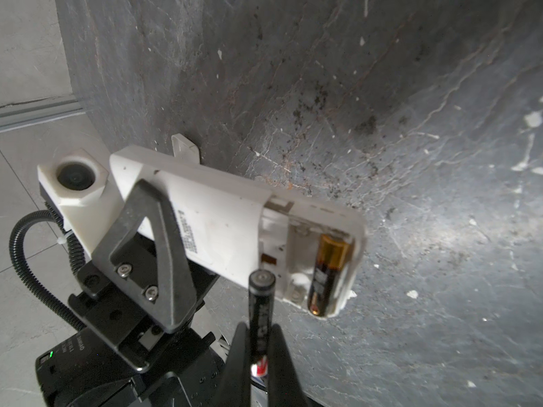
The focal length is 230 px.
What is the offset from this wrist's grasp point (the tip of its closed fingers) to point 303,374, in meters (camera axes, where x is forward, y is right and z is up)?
(0.260, 0.054, -0.198)

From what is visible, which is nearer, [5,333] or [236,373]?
[236,373]

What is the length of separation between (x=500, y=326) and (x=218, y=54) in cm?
25.2

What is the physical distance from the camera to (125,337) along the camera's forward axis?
0.417ft

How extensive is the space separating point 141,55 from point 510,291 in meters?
0.362

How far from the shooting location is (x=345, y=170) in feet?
0.506

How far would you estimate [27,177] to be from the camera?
1.644ft

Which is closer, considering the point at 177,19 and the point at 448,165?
the point at 448,165

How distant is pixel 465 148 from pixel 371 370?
0.221 m

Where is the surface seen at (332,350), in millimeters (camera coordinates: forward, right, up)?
(265, 70, -159)

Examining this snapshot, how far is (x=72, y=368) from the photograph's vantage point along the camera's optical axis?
0.161 meters

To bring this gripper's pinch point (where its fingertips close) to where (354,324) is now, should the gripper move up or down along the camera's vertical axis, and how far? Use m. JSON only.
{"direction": "down", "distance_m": 0.057}

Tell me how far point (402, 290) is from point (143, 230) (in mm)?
178

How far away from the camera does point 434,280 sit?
148 millimetres

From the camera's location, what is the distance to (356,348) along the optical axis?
0.233m

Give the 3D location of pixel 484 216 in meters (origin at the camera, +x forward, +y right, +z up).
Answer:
(0.117, 0.105, -0.006)

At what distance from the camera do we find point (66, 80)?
51.1 centimetres

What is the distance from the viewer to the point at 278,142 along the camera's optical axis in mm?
180

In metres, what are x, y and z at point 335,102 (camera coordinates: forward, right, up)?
(0.138, 0.038, 0.057)

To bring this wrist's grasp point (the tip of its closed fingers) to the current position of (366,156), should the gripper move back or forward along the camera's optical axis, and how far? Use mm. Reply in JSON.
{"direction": "forward", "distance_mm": 47}

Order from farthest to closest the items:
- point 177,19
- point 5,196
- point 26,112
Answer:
1. point 26,112
2. point 5,196
3. point 177,19

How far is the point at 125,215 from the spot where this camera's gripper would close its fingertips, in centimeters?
8.3

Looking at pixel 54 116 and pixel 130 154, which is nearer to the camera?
pixel 130 154

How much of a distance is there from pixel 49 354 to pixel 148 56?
27.5 centimetres

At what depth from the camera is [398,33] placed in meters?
0.106

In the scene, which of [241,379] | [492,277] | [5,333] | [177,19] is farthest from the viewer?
[5,333]
